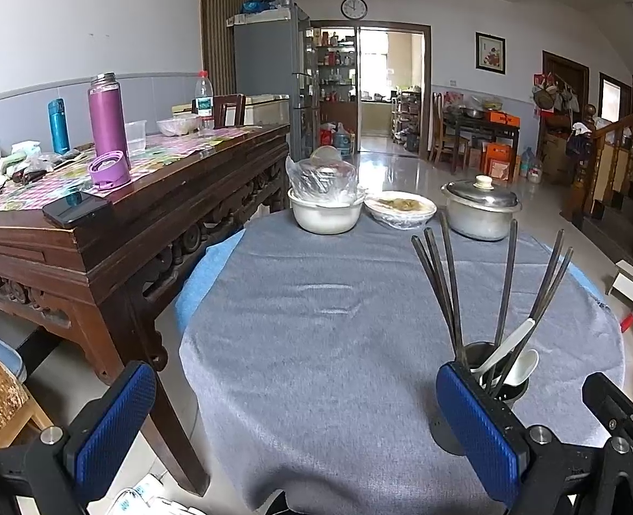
Prompt: Camera-wise, the spot at (308, 163) or the spot at (75, 363), which is closer?
Response: the spot at (308, 163)

Prompt: When you look at this photo, can you tell me which of the two, the spot at (270, 169) or the spot at (442, 164), is positioned farther away from the camera that took it?
Response: the spot at (442, 164)

Prompt: farther from camera: the spot at (132, 79) or the spot at (101, 461)?
Response: the spot at (132, 79)

Prompt: Tell me how far into the scene the spot at (44, 404) sits, measured from the camera. Roughly is fine.
Response: roughly 35 inches

Prompt: Not the pixel distance, the real one: how far is the spot at (44, 404) from the spot at (442, 164)? Roughly is fine.
Response: roughly 189 inches

Prompt: how far away is the spot at (270, 169) from the spot at (308, 163)
Roughly is fine.
Response: roughly 13 inches

